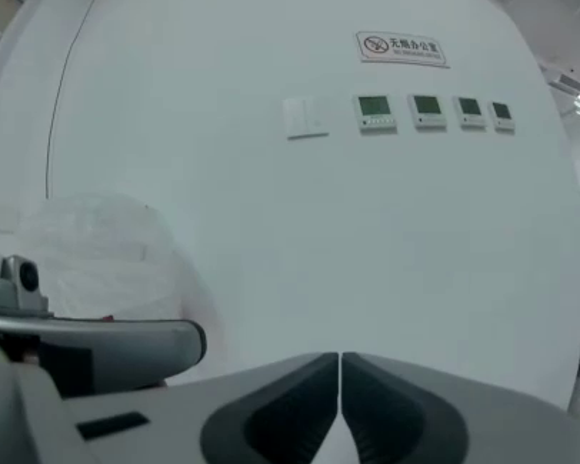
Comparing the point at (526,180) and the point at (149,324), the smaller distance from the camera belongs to the point at (149,324).
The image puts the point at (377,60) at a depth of 42.8 centimetres.
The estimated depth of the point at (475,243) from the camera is 38.3 centimetres.
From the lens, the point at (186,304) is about 43.2 centimetres away.
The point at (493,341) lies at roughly 36.0 centimetres from the camera.
